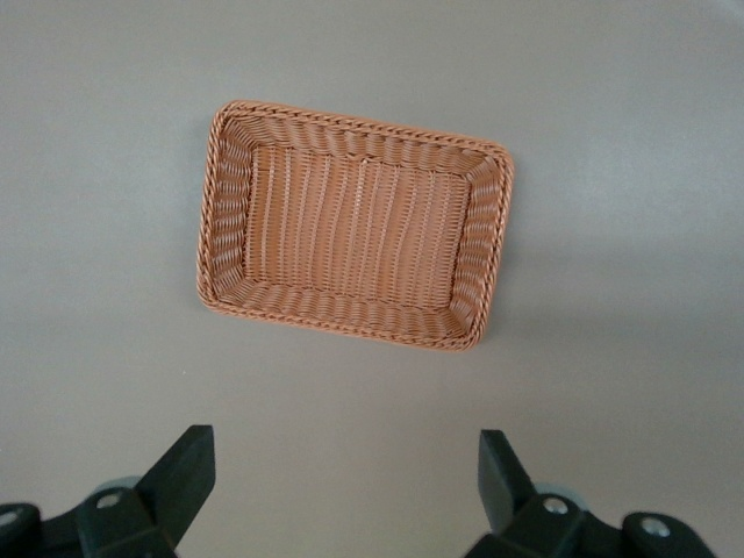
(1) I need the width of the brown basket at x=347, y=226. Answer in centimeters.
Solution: 24.4 centimeters.
